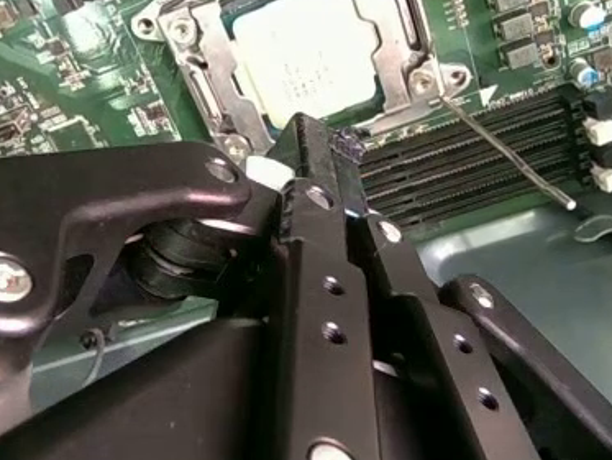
Query: Let me know the depth of the cover at pixel (207,64). Give it in cm. Number only.
Result: 21.7
Query: Out of pixel (348,40) and pixel (455,165), which one is the farther away?
Result: pixel (455,165)
Query: Determine the distance from pixel (307,334) to the cover at pixel (207,64). Give it in cm. Number only.
Result: 15.6
Query: How much farther than pixel (94,225) is pixel (166,71) from the camera in cm? Number only.
Result: 13.6
Query: i need the depth for pixel (307,334)
Give it in cm. Number only.
Result: 8.1
Query: depth of pixel (168,352)
Give it in cm. Number only.
Result: 7.8
